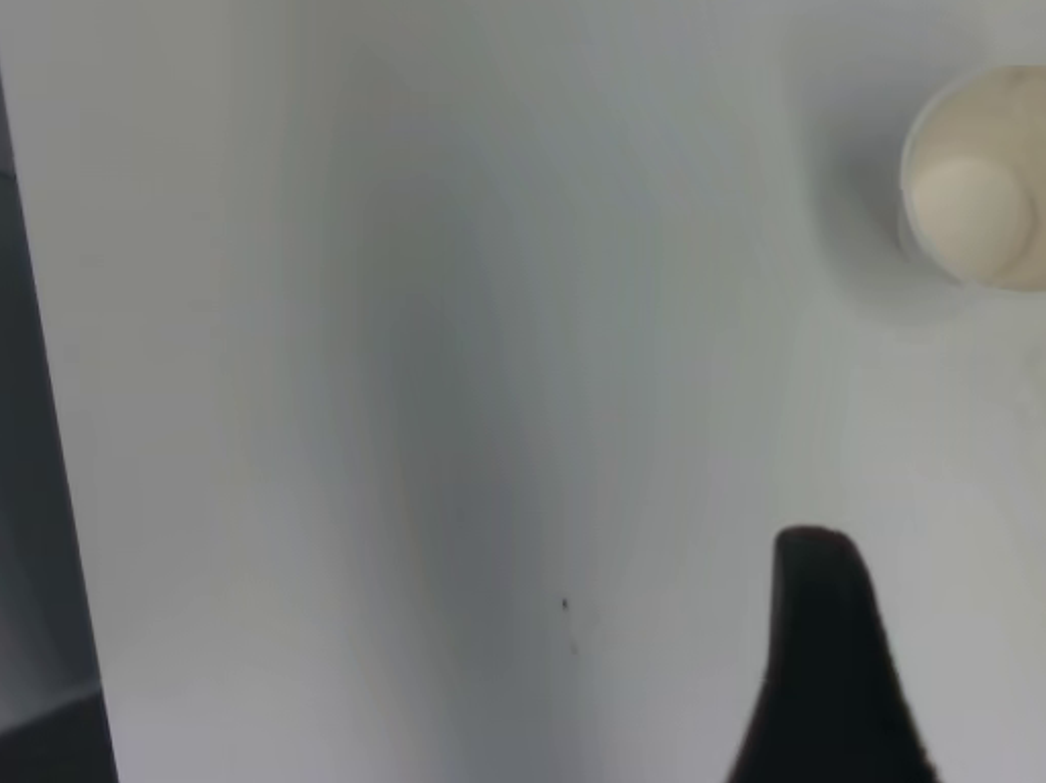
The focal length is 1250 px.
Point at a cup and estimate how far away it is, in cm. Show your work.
Location: (1030, 172)
Edges: (1028, 66), (1028, 290)
Size in the image = 290 - 66 = 224 px
Actual size ≈ 9.3 cm
Depth = focal length * actual size / size in the image = 1250 * 9.3 / 224 = 51.9 cm
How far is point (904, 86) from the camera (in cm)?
56.5
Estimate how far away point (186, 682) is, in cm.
57.8
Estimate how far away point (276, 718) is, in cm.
57.4
